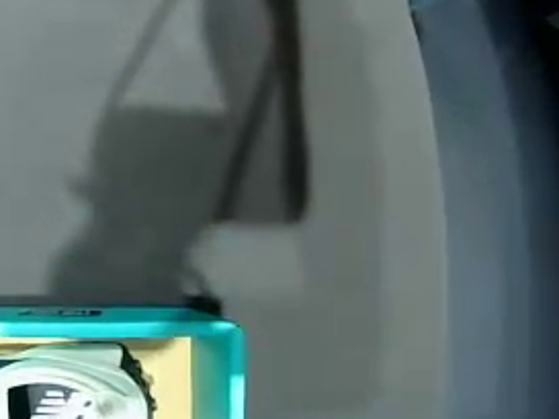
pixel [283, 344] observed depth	0.38 meters
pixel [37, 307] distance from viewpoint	0.31 meters
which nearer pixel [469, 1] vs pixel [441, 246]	Pixel [441, 246]
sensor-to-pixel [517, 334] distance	1.52 meters
